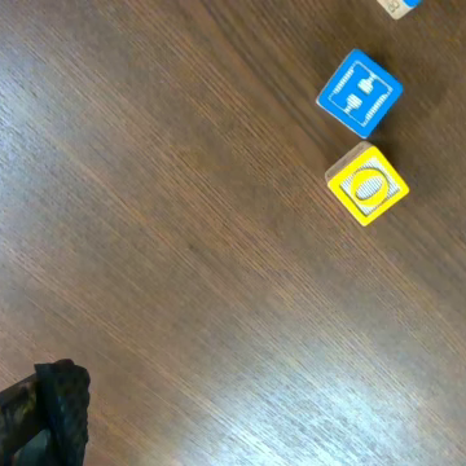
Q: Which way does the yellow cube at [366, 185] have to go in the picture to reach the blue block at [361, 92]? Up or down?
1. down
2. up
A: 2
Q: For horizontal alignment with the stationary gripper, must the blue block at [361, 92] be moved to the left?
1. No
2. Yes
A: 2
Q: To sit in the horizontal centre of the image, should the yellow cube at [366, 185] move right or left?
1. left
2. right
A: 1
